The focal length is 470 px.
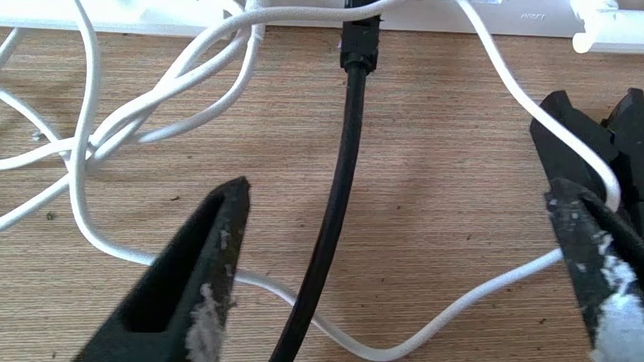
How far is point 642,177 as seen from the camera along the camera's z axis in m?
0.144

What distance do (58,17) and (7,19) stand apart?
1.8cm

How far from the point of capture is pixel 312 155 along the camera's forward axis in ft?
0.560

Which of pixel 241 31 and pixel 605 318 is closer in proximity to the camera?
pixel 605 318

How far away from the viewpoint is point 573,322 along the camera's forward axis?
0.466 ft

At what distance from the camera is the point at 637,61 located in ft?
0.628

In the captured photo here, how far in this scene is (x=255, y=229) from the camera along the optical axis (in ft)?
0.515

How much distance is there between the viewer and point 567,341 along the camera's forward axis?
13.9 centimetres

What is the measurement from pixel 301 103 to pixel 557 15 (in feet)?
0.350

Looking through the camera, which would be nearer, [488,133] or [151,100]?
[151,100]

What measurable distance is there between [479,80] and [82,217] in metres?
0.151

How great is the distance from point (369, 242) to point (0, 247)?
0.118 m

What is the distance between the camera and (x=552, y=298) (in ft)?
0.478

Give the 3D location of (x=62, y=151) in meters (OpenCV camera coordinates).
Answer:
(-0.088, -0.009, 0.165)

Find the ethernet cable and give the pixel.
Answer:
[332,222]

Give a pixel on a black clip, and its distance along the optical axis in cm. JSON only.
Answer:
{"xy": [610, 157], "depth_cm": 14.9}

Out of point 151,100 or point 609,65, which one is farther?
point 609,65

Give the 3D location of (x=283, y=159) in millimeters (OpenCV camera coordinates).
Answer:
(-14, -8, 170)

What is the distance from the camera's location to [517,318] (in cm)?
14.3
